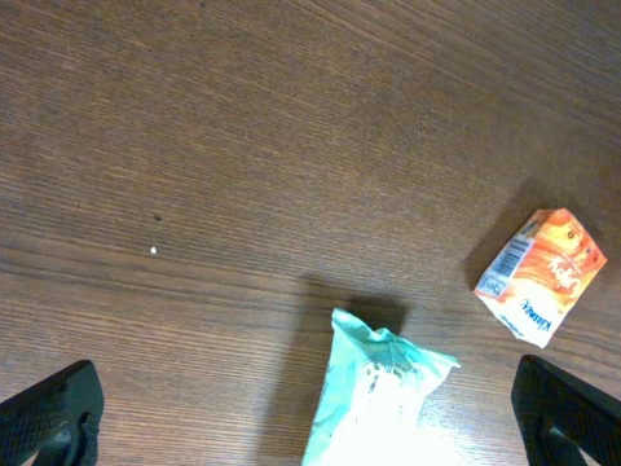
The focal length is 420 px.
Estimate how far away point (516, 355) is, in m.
0.29
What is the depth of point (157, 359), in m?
0.22
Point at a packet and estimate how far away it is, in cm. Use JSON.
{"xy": [534, 280], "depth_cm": 25.6}
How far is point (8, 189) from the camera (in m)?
0.19
